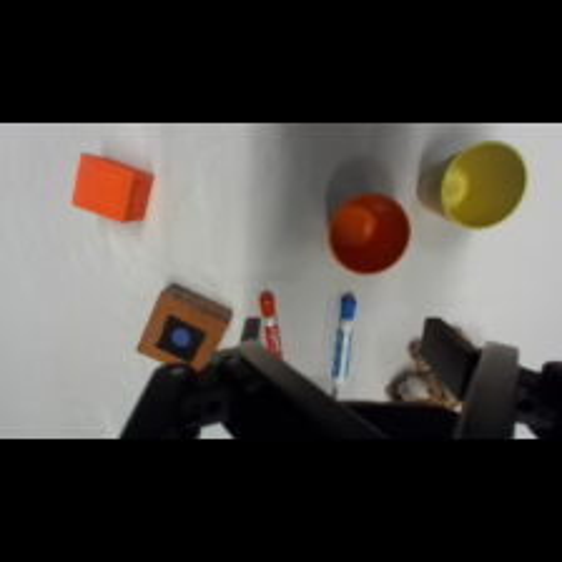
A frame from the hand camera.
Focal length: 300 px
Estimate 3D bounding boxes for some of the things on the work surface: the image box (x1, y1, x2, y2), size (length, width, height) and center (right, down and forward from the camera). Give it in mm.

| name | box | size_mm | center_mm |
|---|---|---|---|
| orange block | [73, 156, 153, 223] | [62, 58, 51] | [-181, -103, 341] |
| yellow cup | [419, 140, 527, 231] | [83, 78, 82] | [192, -96, 323] |
| orange cup | [329, 193, 411, 276] | [81, 70, 72] | [95, -52, 341] |
| brown wooden block | [138, 284, 233, 369] | [93, 86, 38] | [-119, 60, 389] |
| blue marker | [334, 294, 356, 399] | [140, 20, 18] | [83, 88, 405] |

